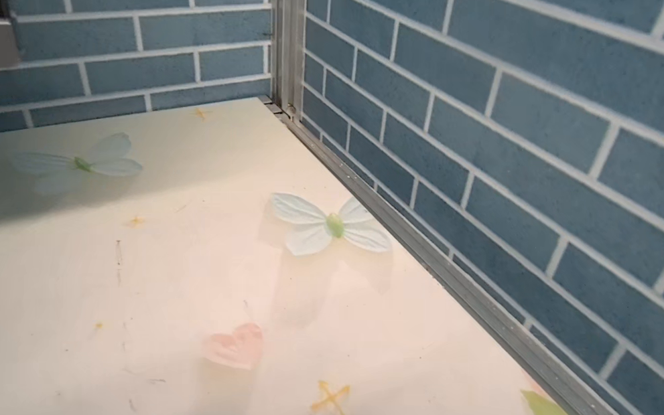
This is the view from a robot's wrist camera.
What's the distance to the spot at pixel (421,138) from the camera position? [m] About 0.435 meters
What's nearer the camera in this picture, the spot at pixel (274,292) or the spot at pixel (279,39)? The spot at pixel (274,292)
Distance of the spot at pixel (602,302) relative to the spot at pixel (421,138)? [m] About 0.201 meters
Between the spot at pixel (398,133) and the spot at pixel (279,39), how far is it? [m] About 0.223 meters
